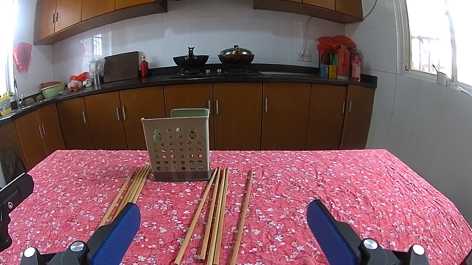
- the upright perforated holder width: 0.129 meters.
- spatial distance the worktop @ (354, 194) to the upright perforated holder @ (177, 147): 0.383 meters.
